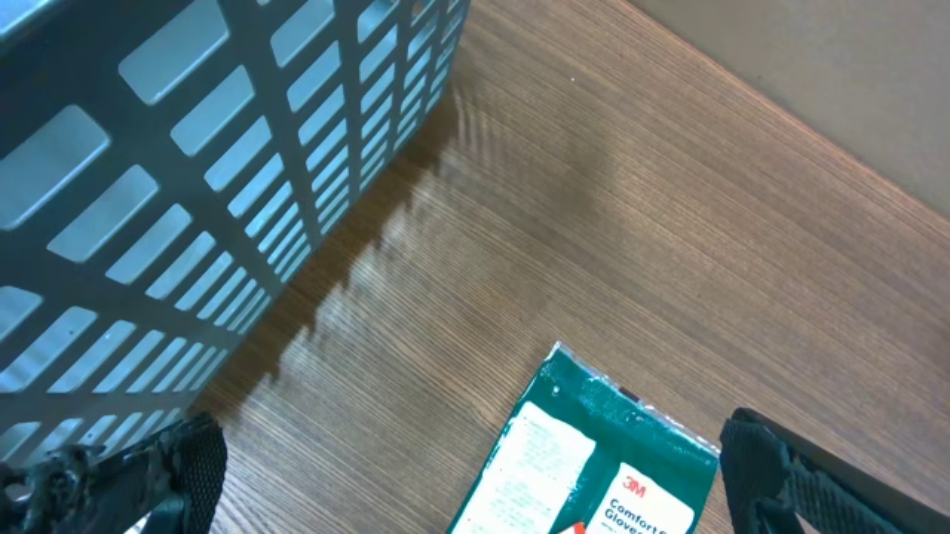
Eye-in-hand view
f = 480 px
[request] How much approach distance remains between the fingertips and the grey basket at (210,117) (metres)? Number only.
[reply] 0.061
[request] By how much, and which way, is the grey basket off to the side of the gripper (metres)? Number only. Count right as positive.
[reply] -0.071
